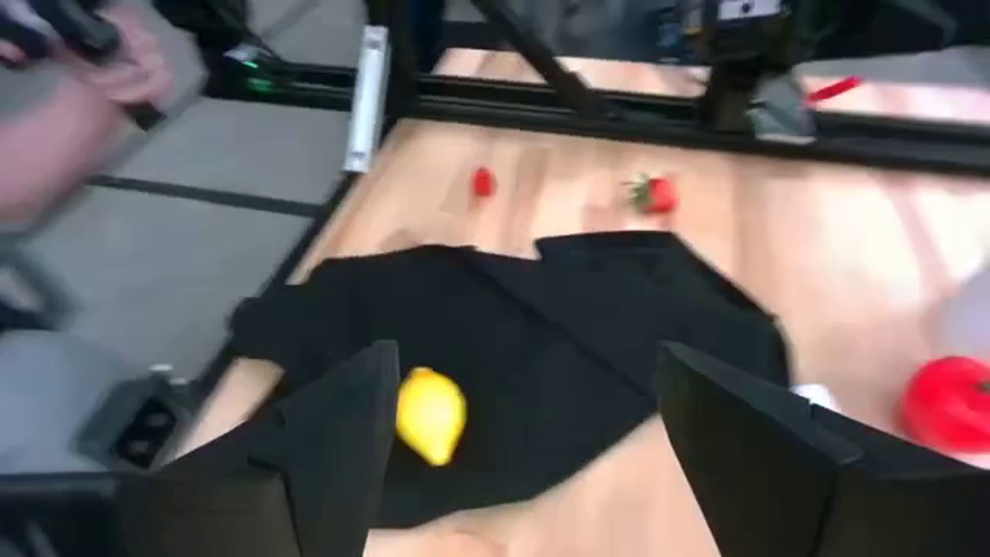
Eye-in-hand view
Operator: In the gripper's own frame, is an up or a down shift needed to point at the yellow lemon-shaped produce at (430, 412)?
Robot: down
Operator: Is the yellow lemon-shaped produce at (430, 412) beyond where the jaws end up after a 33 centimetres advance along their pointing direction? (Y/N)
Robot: N
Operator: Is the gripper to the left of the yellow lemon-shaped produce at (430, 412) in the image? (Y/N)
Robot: N
